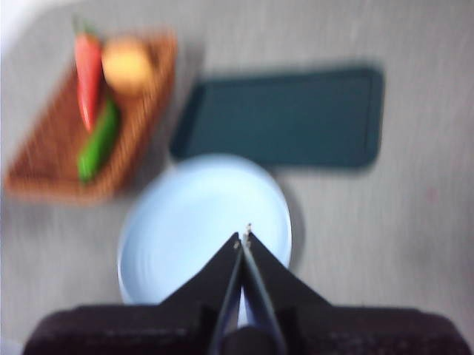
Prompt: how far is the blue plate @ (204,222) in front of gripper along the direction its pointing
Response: 0.238 m

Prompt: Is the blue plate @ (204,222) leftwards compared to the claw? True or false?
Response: True

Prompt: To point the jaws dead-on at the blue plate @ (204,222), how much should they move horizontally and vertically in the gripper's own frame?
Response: Left by 0.046 m, down by 0.124 m

